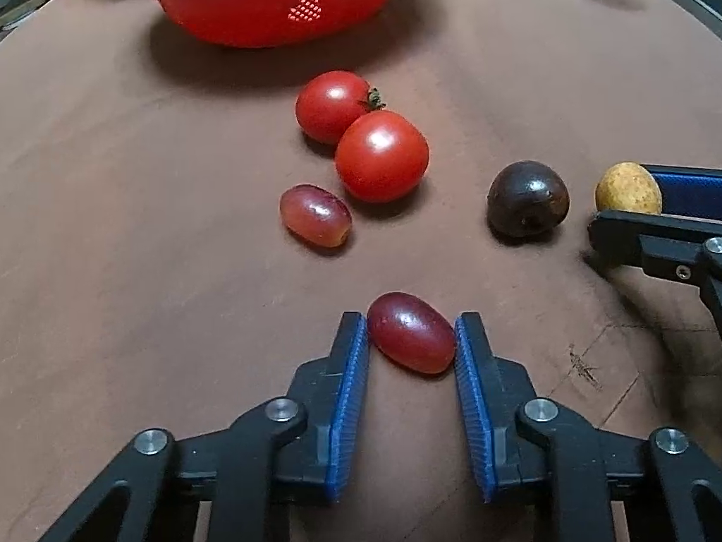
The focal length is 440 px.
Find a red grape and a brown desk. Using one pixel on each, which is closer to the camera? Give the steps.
Red grape: at (411, 332), depth ~ 13.3 cm
Brown desk: at (70, 224), depth ~ 16.3 cm
Depths: 13.3 < 16.3
Closer to the camera: red grape
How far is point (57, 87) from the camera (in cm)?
22.7
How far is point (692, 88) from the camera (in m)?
0.268
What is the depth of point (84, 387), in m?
0.121
